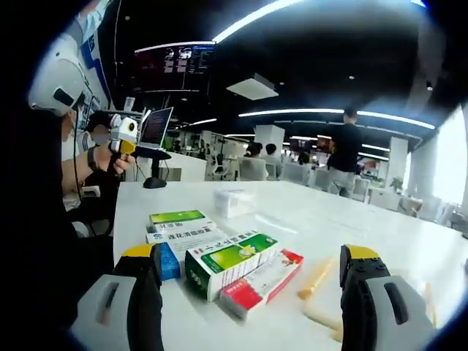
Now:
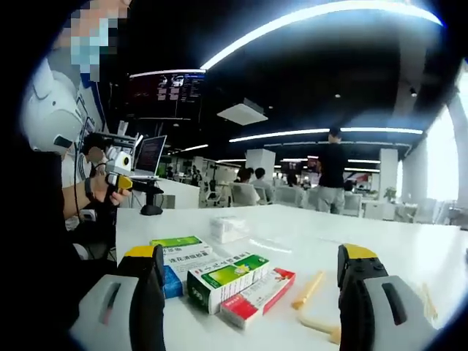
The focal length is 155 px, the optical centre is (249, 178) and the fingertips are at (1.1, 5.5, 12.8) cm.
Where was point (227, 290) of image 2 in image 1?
[229, 275]
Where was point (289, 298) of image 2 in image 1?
[296, 286]
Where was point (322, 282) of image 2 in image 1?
[332, 269]
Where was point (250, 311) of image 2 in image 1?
[253, 299]
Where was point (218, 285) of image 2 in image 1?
[219, 269]
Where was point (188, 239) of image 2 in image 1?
[190, 213]
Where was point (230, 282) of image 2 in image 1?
[233, 266]
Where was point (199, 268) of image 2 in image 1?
[199, 247]
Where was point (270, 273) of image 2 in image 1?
[278, 256]
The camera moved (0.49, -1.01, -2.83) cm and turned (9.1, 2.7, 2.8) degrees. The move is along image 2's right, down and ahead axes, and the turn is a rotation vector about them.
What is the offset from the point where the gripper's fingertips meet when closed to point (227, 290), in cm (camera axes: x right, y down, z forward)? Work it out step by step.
In image 1: (229, 275)
Lens distortion: too large to triangulate
Depth ≈ 15.1 cm
Right of the camera ≈ -2.8 cm
Down from the camera ≈ 13.6 cm
From the fingertips = (right, down, depth) - fingertips = (-2.8, 13.6, 15.1) - (1.1, 5.5, 12.8) = (-3.9, 8.1, 2.3) cm
Between the fingers? no
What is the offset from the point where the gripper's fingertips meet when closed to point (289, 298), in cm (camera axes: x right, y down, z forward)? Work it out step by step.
In image 1: (296, 286)
Lens distortion: too large to triangulate
Depth ≈ 18.5 cm
Right of the camera ≈ 6.4 cm
Down from the camera ≈ 19.1 cm
From the fingertips = (right, down, depth) - fingertips = (6.4, 19.1, 18.5) - (1.1, 5.5, 12.8) = (5.3, 13.6, 5.7) cm
Between the fingers? no
